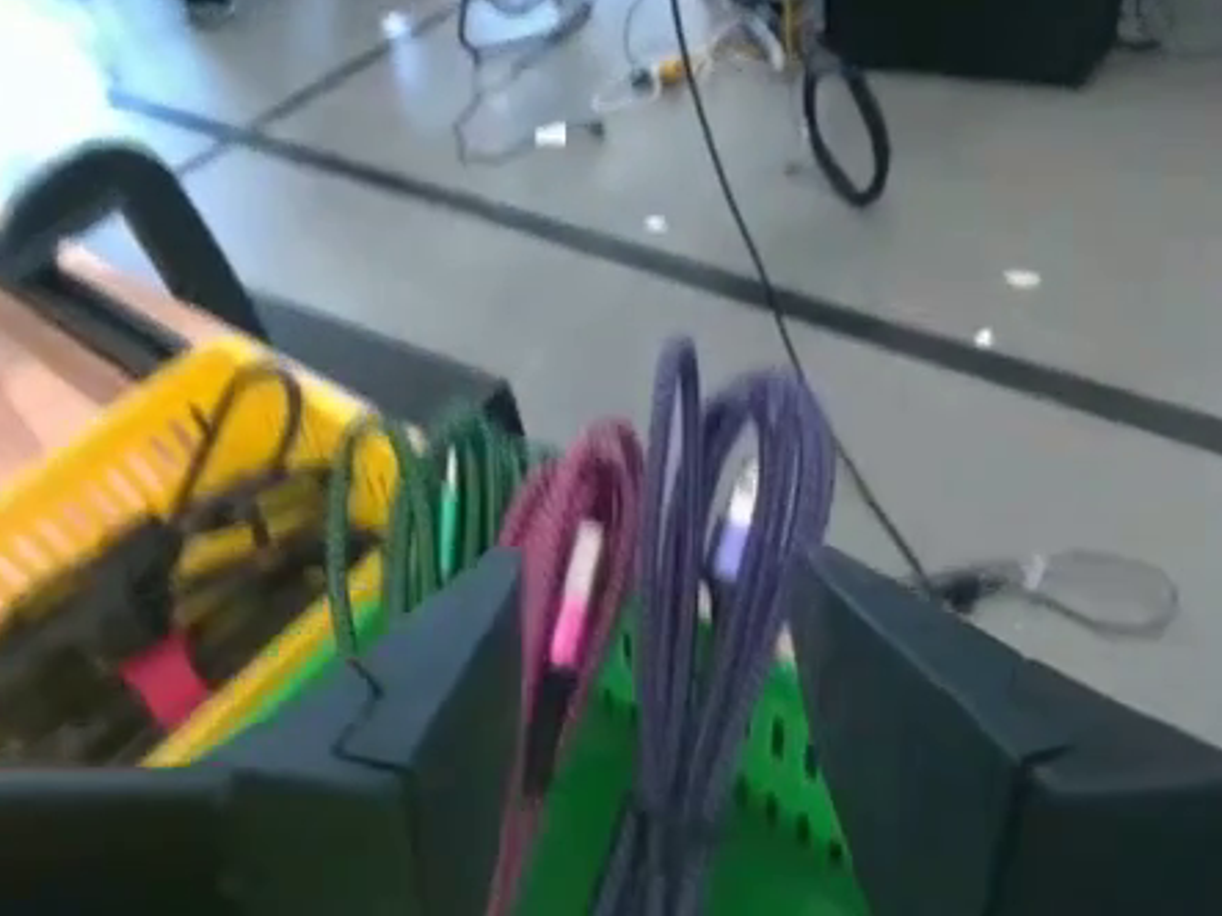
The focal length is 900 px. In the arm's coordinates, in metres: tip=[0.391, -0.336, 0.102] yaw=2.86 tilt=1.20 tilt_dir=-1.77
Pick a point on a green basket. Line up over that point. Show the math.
Green basket: at (793, 826)
Going straight down, the gripper lands at: (709, 767)
Gap right in the image ≈ 0.012 m
Gap up in the image ≈ 0.011 m (measured parallel to the ground, though from here the point appears below the landing spot)
Image right, in the arm's axes = (cos(yaw), sin(yaw)) = (cos(2.86), sin(2.86)) = (-0.961, 0.278)
Image up, in the arm's axes = (-sin(yaw), cos(yaw)) = (-0.278, -0.961)
Move = gap right × image right + gap up × image up = 0.012 × (-0.961, 0.278) + 0.011 × (-0.278, -0.961) = (-0.015, -0.007) m
Target = tip + move = (0.391, -0.336) + (-0.015, -0.007) = (0.376, -0.343) m
Length of the move = √((-0.015)² + (-0.007)²) = 0.017 m
Lined up before moving (within 0.02 m)? 0.017 < 0.02, so yes
